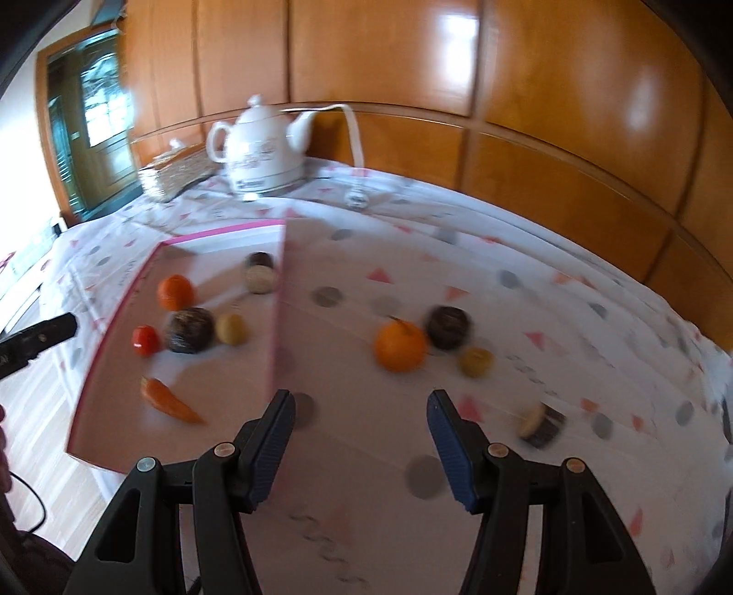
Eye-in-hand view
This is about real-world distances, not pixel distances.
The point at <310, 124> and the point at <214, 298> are 13.5 inches apart.
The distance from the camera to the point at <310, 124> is 15.4 inches.
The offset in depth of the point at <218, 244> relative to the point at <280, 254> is 2.1 inches.
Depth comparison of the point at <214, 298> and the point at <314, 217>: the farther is the point at <314, 217>.
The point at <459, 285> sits 11.6 inches from the camera.
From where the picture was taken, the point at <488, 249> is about 12.4 inches away.
